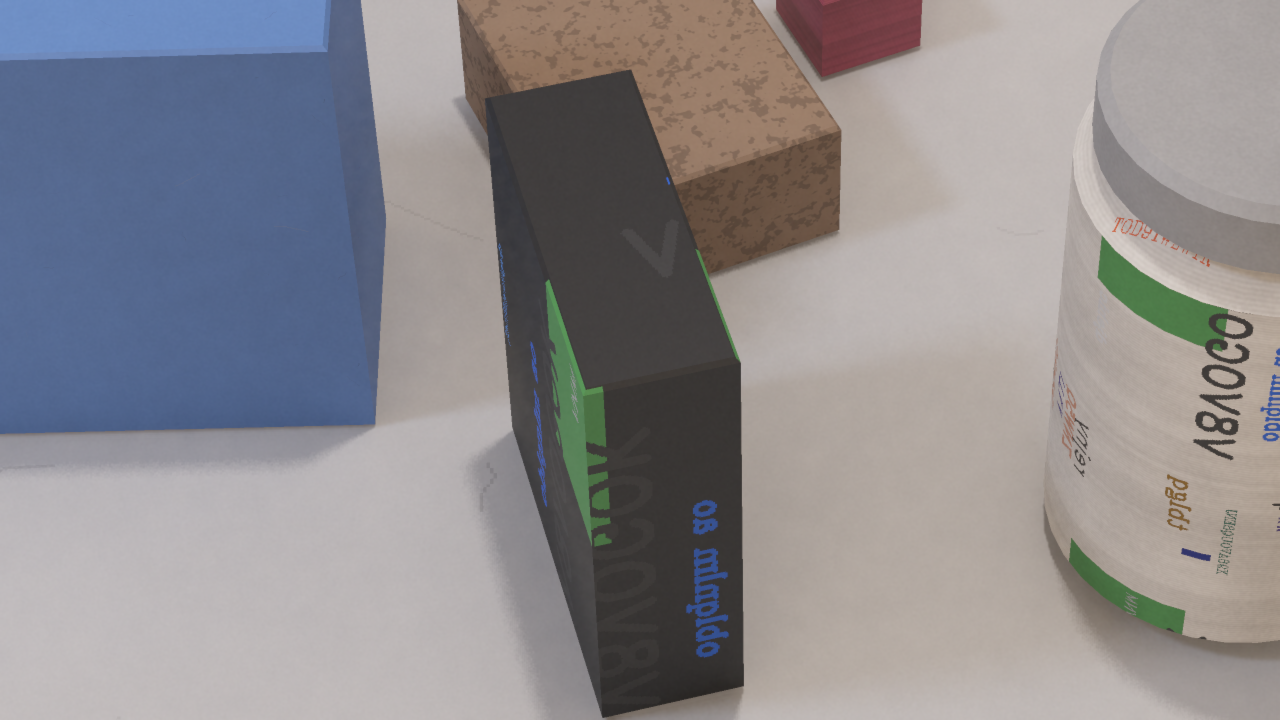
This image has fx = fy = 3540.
The real-world distance between the box at (620, 390) and the spot at (770, 91) is approximately 5.5 inches.
The straight-line distance between the spot at (77, 209) and the spot at (253, 347) is 1.8 inches.
The range from the camera to the spot at (770, 91) is 26.8 inches.
The distance from the camera to the box at (620, 390) comes out to 21.9 inches.
The z-distance from the camera to the spot at (1237, 190) is 21.5 inches.
The image puts the spot at (606, 108) at a depth of 23.4 inches.
